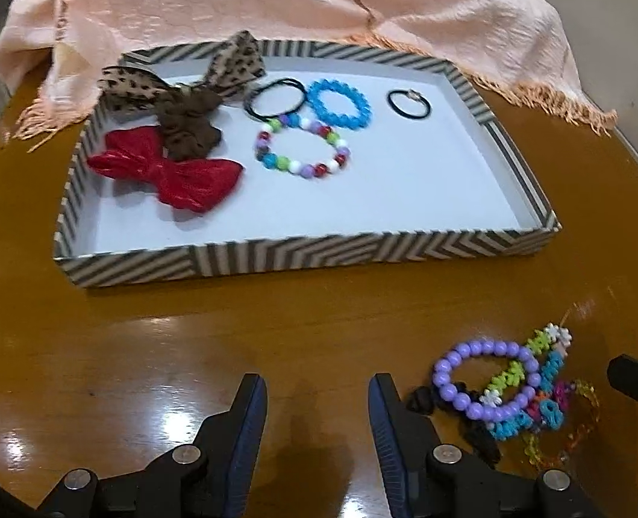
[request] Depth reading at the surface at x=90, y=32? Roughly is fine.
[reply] 27 cm
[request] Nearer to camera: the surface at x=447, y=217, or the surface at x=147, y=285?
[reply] The surface at x=147, y=285
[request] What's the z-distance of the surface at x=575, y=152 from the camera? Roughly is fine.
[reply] 36 cm
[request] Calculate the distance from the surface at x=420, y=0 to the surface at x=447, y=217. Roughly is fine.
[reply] 30 cm
